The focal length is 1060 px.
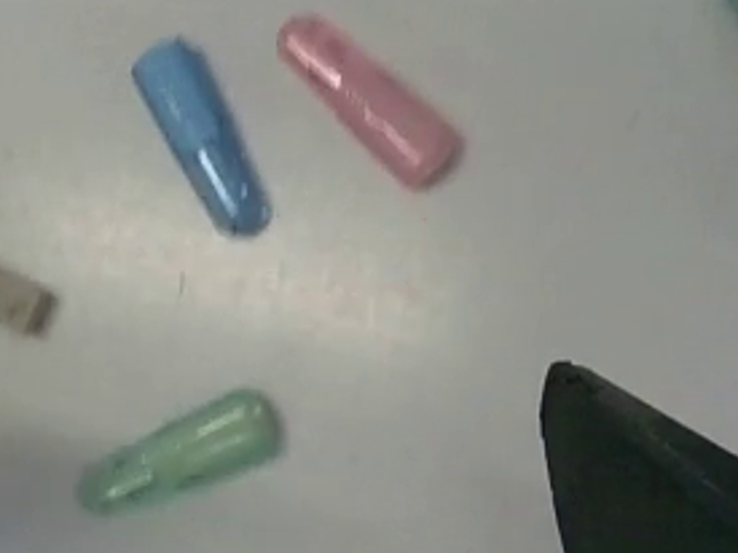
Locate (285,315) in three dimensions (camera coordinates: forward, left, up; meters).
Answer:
(0.408, 0.033, -0.015)

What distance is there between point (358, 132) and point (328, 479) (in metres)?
0.132

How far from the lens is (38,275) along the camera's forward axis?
43.3 centimetres

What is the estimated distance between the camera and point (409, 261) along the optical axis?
1.313 feet

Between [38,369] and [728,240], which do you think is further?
[38,369]

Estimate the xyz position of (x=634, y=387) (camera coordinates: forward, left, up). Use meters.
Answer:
(0.379, -0.092, -0.039)

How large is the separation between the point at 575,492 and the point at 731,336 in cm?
25.6

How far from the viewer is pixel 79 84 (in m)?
0.438

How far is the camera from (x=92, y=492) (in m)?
0.415

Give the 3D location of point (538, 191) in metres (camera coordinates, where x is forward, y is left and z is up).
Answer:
(0.393, -0.061, 0.031)

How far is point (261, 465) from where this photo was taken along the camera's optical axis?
40.4 cm

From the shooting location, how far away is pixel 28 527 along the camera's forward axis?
422 millimetres

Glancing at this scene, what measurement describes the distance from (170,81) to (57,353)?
121mm

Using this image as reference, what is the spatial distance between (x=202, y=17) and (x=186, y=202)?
0.077m

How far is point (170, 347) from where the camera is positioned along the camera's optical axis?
417 millimetres

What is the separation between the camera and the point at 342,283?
40.5cm

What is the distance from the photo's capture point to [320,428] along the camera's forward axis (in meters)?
0.401

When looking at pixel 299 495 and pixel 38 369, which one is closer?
pixel 299 495

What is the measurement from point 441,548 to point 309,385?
0.077m

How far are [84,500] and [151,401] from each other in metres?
0.049
